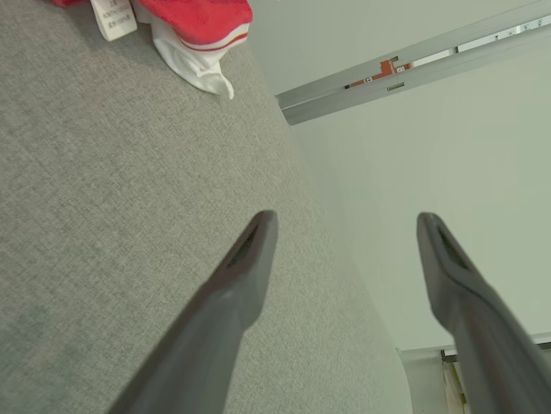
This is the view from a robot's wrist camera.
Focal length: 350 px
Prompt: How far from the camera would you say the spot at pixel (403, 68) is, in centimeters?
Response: 65.3cm

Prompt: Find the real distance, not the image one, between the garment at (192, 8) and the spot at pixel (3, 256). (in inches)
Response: 6.0in

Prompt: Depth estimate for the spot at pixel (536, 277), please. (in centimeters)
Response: 88.9cm

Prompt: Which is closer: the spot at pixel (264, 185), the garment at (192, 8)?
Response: the garment at (192, 8)

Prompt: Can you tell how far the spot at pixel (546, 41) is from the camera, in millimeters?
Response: 554mm

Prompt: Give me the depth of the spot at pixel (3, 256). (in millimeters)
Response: 145mm

